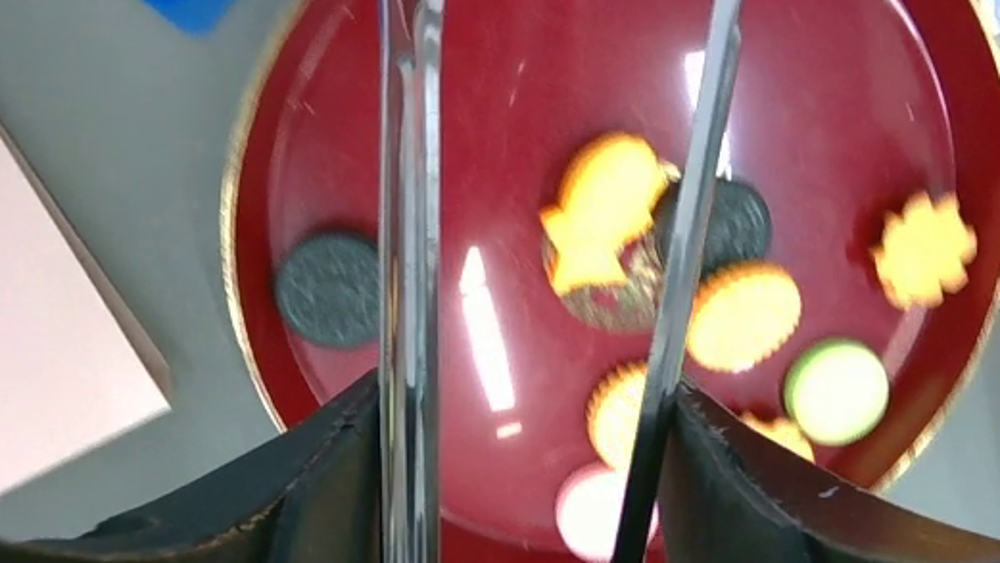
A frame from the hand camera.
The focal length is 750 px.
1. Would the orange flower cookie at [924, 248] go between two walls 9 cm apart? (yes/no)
Yes.
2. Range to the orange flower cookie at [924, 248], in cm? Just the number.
30.1
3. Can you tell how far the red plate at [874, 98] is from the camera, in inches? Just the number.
11.7
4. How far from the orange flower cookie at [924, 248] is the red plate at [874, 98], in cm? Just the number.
6.4
